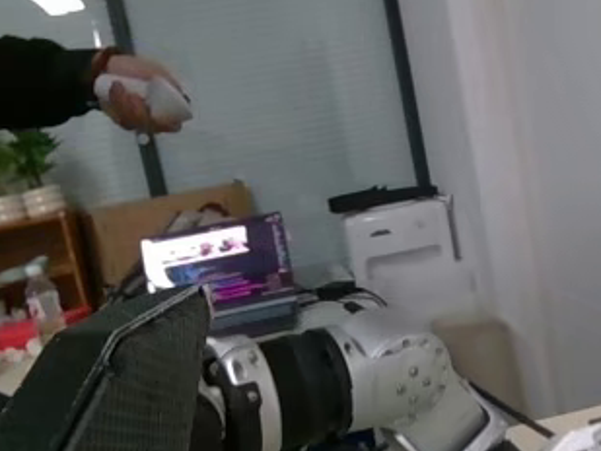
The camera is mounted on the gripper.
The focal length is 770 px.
The spot at [172, 397] vs the spot at [432, 356]: is the first one nearer the camera?
A. No B. Yes
Answer: B
The spot at [125, 343] vs the spot at [135, 82]: is the first one nearer the camera?
A. No B. Yes
Answer: B
So how far is the spot at [146, 325] from the spot at [106, 372], in centimetres? No need to be exact.
Answer: 1 cm
Depth to the spot at [146, 325], please.
A. 5 cm B. 8 cm C. 25 cm D. 14 cm
Answer: B
What depth would a depth sensor at the camera report for the spot at [119, 420]?
A. 8 cm B. 12 cm
Answer: A
